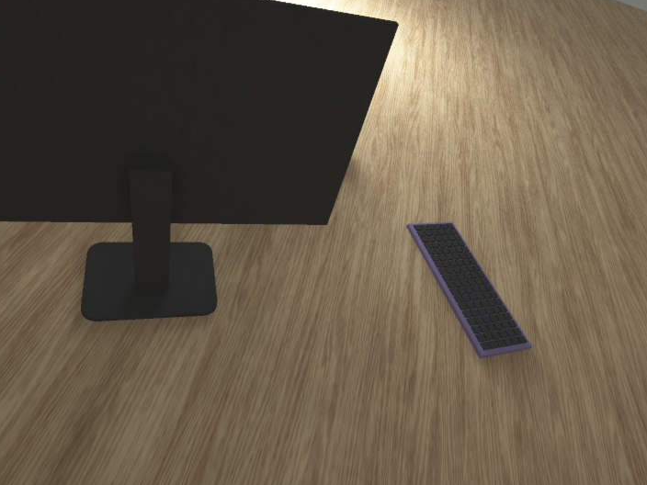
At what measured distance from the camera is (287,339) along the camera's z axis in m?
0.85

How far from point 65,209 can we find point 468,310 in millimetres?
758

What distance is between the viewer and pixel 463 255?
1.10 meters

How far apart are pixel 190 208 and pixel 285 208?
153mm

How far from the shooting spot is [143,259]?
780 millimetres

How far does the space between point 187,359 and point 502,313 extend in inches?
25.33

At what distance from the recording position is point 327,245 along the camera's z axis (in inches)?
40.85

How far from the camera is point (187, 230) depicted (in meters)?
0.97

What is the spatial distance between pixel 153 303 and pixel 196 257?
0.421ft

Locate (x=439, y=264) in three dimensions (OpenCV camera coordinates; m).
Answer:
(0.259, 0.048, 1.061)

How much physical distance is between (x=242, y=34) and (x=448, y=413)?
0.68m

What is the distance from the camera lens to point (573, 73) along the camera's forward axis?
7.195 ft

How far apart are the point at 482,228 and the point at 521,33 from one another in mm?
1680

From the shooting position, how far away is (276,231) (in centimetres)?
102.8

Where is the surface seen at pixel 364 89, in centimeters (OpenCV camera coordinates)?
(5.7, -21.3, 66.3)

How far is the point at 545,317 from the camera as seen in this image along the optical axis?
41.48 inches

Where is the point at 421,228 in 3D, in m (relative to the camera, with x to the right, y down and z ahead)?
(0.233, -0.034, 1.130)

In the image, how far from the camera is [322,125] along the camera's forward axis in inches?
27.28
